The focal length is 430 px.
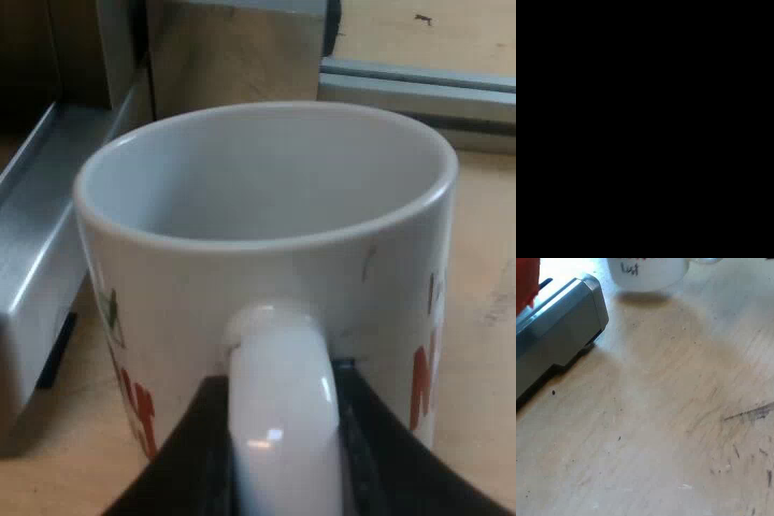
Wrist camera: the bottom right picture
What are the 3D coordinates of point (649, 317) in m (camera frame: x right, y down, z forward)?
(0.005, -0.066, 0.408)

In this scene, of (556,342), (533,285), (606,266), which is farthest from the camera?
(606,266)

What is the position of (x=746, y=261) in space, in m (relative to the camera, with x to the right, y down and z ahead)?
(0.120, -0.148, 0.507)

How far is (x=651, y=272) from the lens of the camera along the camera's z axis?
383 mm

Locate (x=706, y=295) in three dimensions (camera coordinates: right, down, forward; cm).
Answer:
(6.5, -9.5, 44.6)

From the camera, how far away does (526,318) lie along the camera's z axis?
293 millimetres

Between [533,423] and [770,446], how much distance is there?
170mm

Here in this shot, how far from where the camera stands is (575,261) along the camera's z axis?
46.4 centimetres

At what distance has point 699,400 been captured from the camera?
1.099 feet

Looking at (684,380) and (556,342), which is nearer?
(556,342)

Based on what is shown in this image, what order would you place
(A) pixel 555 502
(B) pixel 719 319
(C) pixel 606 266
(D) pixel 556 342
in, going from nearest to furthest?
(A) pixel 555 502, (D) pixel 556 342, (B) pixel 719 319, (C) pixel 606 266

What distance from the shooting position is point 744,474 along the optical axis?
28.9cm

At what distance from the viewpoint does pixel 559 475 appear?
10.73 inches

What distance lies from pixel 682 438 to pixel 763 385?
0.096m

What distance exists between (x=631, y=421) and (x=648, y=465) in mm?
40

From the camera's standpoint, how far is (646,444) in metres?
0.298

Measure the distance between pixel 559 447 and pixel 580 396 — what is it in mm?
49

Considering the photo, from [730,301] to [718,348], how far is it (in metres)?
0.080

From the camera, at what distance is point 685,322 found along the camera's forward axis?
40.9 cm

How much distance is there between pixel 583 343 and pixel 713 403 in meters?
0.114

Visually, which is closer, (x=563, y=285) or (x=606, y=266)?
(x=563, y=285)

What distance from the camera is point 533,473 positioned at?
0.271m

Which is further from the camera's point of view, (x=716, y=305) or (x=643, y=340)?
(x=716, y=305)
